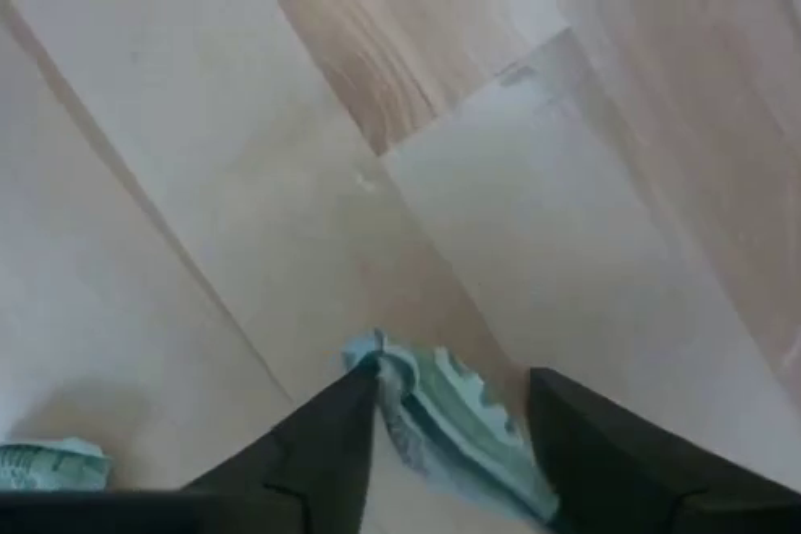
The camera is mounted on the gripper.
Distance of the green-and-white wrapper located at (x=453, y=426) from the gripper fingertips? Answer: Roughly 0.5 inches.
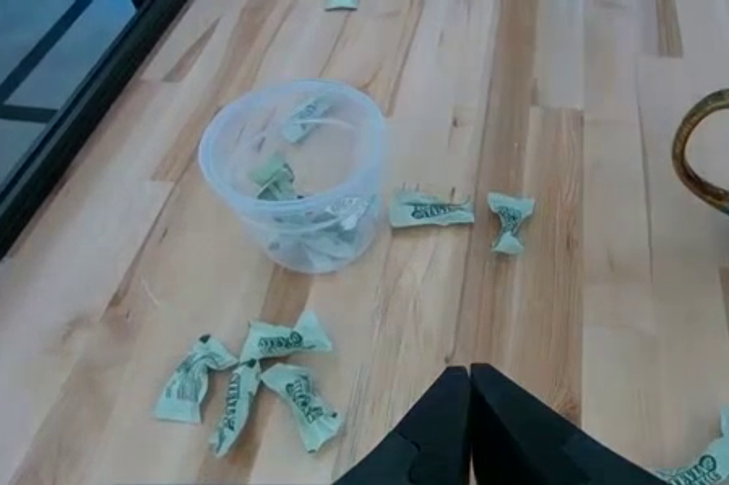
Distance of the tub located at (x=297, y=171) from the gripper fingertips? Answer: Roughly 11.6 inches.
